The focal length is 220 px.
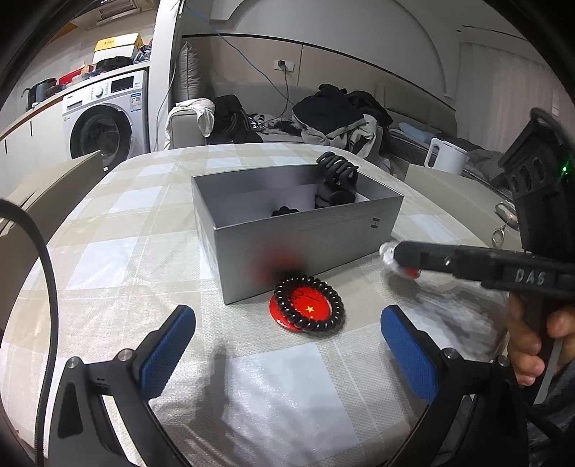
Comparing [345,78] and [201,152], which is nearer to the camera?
[201,152]

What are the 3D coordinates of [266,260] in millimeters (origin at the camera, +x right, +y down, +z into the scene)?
(-14, 10, 147)

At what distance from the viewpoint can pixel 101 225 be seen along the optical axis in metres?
0.21

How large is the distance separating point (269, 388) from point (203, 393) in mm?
38

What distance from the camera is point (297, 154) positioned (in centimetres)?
52.8

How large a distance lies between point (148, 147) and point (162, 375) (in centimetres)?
141.5

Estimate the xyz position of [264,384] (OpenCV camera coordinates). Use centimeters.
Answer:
(-1.3, 8.0, 10.8)

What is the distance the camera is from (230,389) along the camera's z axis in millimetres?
103

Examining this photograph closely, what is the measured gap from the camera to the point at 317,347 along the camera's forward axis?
132mm

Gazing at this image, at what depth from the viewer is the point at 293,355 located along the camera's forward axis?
126mm

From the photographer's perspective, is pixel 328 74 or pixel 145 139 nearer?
pixel 145 139

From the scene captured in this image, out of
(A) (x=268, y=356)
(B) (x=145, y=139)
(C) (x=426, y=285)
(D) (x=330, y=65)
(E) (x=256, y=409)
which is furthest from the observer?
(D) (x=330, y=65)

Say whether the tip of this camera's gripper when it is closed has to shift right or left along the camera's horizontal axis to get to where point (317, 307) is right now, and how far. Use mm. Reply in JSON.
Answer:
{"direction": "right", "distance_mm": 22}

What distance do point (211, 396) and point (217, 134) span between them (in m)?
1.17

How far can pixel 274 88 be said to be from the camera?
1366mm

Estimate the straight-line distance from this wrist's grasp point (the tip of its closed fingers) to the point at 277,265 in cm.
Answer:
3.3

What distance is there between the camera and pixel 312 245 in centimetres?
16.3

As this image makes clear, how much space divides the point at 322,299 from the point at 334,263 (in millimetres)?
45

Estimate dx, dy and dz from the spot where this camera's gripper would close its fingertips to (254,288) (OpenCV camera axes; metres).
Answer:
(-0.023, -0.003, 0.027)

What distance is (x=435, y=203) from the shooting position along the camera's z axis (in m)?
0.40

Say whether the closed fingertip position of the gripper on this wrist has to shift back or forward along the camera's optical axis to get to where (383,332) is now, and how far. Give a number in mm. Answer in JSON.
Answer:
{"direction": "back", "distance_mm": 26}

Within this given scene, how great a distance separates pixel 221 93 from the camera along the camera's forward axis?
4.312ft

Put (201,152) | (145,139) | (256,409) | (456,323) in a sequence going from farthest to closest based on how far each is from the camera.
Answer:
(145,139) > (201,152) > (456,323) > (256,409)

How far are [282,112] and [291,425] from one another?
67.25 inches

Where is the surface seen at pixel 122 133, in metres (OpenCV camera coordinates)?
(-0.911, -0.618, 0.852)

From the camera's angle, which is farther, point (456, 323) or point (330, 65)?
point (330, 65)

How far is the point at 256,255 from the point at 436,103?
3.26 m
